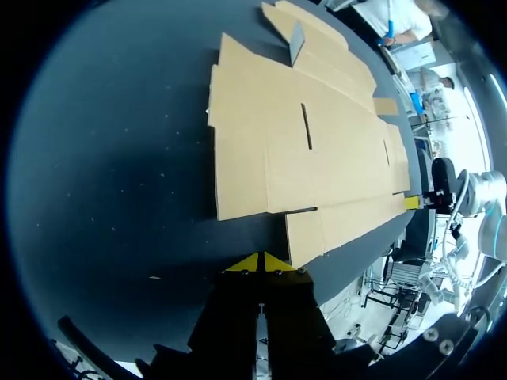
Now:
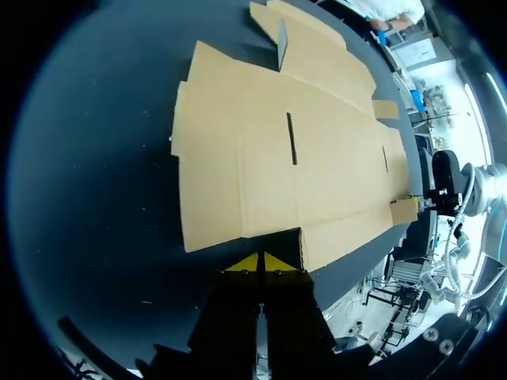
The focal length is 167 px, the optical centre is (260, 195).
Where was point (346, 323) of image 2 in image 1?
[345, 325]
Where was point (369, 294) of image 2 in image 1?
[368, 297]
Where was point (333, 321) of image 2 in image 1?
[333, 323]
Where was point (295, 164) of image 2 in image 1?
[310, 149]
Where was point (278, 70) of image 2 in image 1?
[291, 65]
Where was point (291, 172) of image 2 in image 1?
[308, 157]
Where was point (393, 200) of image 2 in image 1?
[395, 192]
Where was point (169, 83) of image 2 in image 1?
[196, 67]
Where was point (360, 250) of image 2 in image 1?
[367, 236]
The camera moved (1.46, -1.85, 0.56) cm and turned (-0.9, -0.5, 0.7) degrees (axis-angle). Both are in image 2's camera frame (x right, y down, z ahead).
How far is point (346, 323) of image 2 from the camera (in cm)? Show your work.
Same point in image 1: (345, 325)
Lens distortion: too large to triangulate
Depth ~ 142.1 cm
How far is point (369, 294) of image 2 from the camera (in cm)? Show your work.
Same point in image 1: (368, 297)
Lens distortion: too large to triangulate
Depth ~ 149.1 cm
